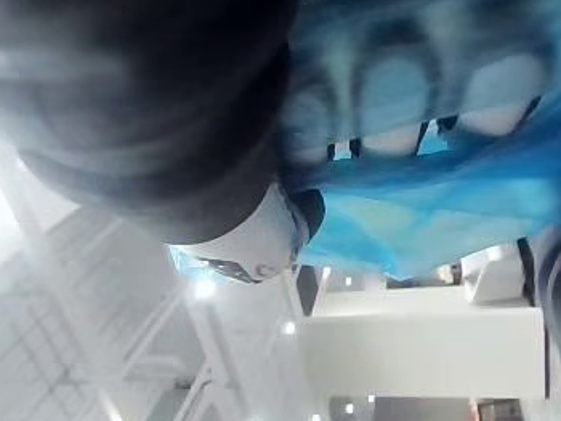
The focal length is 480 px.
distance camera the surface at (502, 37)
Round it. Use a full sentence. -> From the lens, the surface at (502, 37) is about 10 centimetres away.
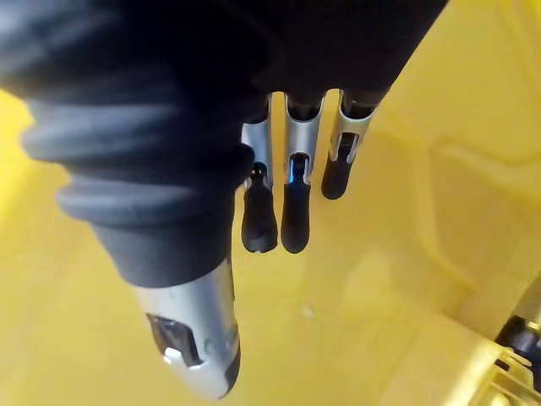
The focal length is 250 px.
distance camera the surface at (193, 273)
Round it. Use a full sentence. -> From the lens, the surface at (193, 273) is about 6 centimetres away.
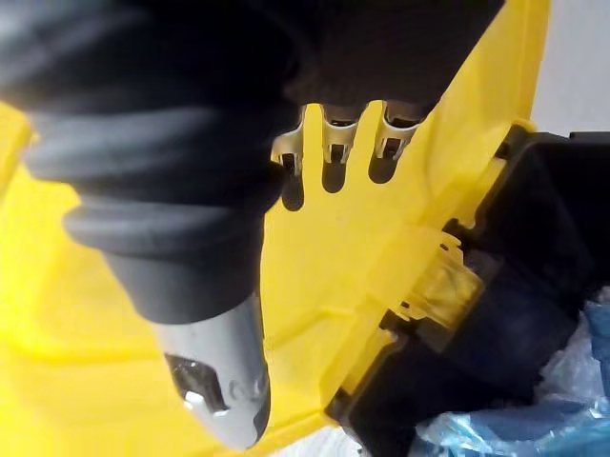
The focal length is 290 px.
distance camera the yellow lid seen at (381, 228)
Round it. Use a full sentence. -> From the lens, the yellow lid seen at (381, 228) is about 27 centimetres away.
